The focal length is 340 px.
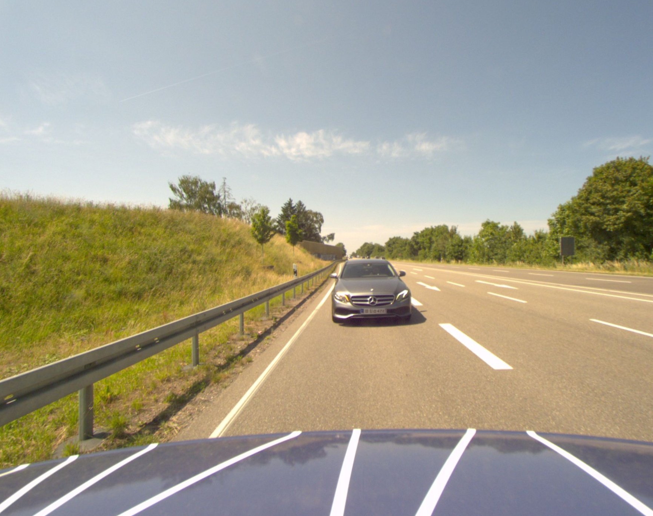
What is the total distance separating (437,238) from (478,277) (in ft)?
190

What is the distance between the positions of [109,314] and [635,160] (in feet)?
119

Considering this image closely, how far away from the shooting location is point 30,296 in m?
15.7

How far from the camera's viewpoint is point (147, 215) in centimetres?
2477

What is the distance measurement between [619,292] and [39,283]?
24.6 metres

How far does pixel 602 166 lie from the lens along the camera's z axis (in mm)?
25816

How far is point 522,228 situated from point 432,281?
35226mm

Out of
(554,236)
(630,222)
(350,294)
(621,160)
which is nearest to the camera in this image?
(350,294)

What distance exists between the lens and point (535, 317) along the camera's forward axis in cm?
823

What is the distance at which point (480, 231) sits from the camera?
50.9 metres

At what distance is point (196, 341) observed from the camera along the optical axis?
5079mm

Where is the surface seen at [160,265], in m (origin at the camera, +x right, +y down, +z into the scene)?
(-9.38, 0.44, 20.49)

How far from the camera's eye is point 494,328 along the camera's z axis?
23.5 ft

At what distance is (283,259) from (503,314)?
26.8m

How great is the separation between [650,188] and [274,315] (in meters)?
30.3

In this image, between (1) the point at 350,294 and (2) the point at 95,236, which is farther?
(2) the point at 95,236

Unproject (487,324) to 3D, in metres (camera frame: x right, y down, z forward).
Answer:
(3.82, 1.57, 7.61)

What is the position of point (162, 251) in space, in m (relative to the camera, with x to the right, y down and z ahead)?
(-9.91, -0.42, 21.97)

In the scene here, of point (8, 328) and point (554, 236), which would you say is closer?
point (8, 328)

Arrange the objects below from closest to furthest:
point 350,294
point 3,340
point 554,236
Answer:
point 350,294
point 3,340
point 554,236

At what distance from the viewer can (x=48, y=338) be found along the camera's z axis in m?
14.1

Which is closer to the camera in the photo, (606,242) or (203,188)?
(606,242)

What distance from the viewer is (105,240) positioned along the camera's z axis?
20388 mm
